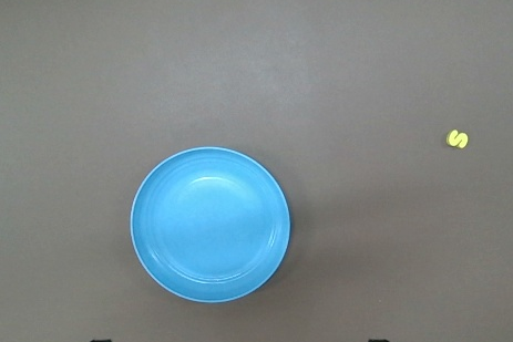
**Question:** Estimate the blue plate's real width, not how big it looks in the image. In cm, please. Return JSON.
**Answer:** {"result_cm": 19.8}

**Question:** So how far away from us is the blue plate in this picture (cm)? Return JSON.
**Answer:** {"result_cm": 54.9}

